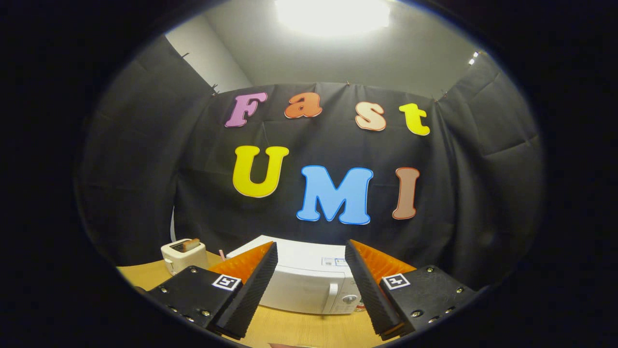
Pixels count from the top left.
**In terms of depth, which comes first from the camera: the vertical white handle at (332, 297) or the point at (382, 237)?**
the vertical white handle at (332, 297)

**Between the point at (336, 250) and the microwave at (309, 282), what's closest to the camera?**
the microwave at (309, 282)

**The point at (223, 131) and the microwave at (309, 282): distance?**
around 995 millimeters

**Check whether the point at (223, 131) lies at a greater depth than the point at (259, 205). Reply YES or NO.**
YES

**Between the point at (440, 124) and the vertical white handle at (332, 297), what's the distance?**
around 1145 millimeters

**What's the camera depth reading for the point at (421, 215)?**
around 631 millimeters

